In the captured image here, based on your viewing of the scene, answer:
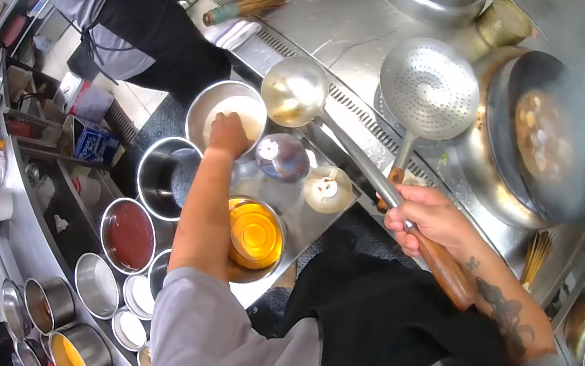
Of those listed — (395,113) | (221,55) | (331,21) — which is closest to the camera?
(395,113)

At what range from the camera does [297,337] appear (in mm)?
252

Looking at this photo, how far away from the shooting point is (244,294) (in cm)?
63.0

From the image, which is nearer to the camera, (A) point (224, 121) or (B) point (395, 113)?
(A) point (224, 121)

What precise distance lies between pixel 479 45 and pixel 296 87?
62.9cm

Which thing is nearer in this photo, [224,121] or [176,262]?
[176,262]

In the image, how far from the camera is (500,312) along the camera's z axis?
24.8 cm

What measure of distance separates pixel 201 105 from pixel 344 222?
1018 millimetres

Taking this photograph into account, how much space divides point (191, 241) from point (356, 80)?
582mm

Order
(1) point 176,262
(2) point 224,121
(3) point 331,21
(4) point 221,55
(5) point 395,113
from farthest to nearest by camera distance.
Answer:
(4) point 221,55
(3) point 331,21
(5) point 395,113
(2) point 224,121
(1) point 176,262

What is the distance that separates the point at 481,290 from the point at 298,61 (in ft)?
1.719

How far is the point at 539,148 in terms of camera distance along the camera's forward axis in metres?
0.500

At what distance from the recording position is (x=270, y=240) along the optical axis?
64.0cm

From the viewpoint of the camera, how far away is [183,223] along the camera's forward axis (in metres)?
0.386

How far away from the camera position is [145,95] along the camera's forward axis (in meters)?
1.546

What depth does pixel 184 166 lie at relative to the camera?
645 mm

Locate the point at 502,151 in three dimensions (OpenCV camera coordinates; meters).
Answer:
(0.511, -0.092, 0.534)

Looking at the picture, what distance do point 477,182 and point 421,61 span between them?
35.1cm

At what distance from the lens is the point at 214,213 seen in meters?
0.401

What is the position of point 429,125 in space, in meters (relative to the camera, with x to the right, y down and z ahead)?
(0.333, -0.149, 0.612)

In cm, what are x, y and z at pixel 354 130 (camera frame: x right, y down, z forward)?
(15.6, -13.5, 68.4)

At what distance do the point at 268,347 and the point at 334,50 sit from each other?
72.2cm

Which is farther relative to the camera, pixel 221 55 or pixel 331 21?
pixel 221 55
